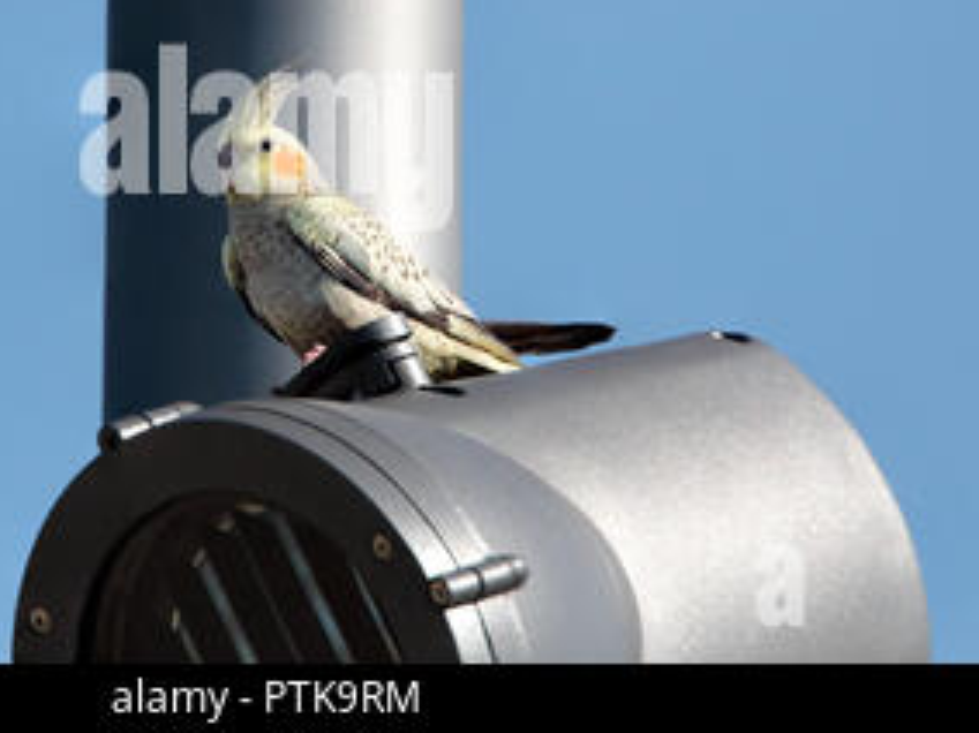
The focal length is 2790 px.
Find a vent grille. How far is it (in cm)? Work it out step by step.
Position in the image: (236, 592)
Endpoints: (105, 582), (378, 603)
Apparent span = sqrt((378 - 105)^2 + (603 - 582)^2) = 274 px
Actual span: about 10.7 cm
Depth = focal length * actual span / apparent span = 2790 * 10.7 / 274 = 109.0 cm
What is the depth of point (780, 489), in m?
1.15
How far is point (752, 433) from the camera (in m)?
1.17
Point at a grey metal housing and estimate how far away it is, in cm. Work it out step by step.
Position in the image: (534, 516)
Endpoints: (57, 509), (901, 516)
Apparent span = sqrt((901 - 57)^2 + (516 - 509)^2) = 844 px
Actual span: about 33.4 cm
Depth = focal length * actual span / apparent span = 2790 * 33.4 / 844 = 110.4 cm
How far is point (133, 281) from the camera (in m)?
1.66
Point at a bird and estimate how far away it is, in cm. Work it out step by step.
Position in the image: (347, 261)
Endpoints: (219, 171), (517, 368)
Apparent span = sqrt((517 - 219)^2 + (368 - 171)^2) = 357 px
Actual span: about 19.9 cm
Depth = focal length * actual span / apparent span = 2790 * 19.9 / 357 = 155.5 cm
